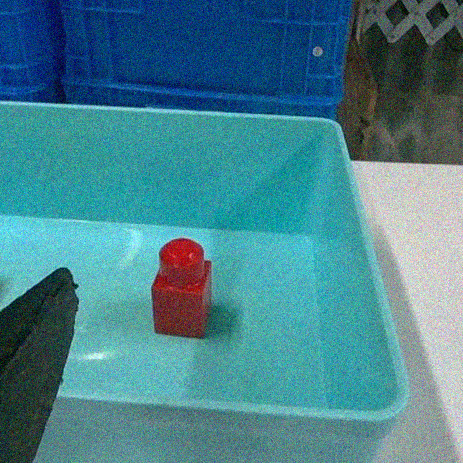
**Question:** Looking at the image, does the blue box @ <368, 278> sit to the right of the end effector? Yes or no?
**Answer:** yes

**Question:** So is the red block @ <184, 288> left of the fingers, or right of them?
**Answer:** left

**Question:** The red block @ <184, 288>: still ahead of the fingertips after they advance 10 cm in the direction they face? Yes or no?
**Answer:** yes

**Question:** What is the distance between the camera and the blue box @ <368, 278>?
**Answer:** 21.9 cm

